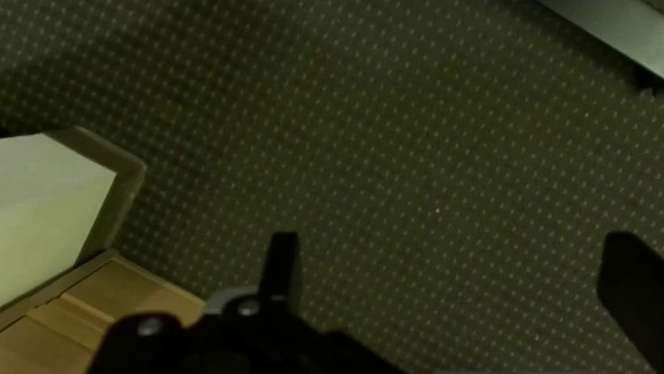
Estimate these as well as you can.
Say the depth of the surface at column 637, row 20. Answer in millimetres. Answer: Roughly 863 millimetres.
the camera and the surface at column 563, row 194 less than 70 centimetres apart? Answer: No.
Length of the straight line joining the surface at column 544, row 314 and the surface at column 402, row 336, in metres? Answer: Roughly 0.266 metres.
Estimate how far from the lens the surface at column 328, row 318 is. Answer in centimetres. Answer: Roughly 105.4 centimetres.
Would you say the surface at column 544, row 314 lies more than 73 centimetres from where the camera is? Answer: Yes.
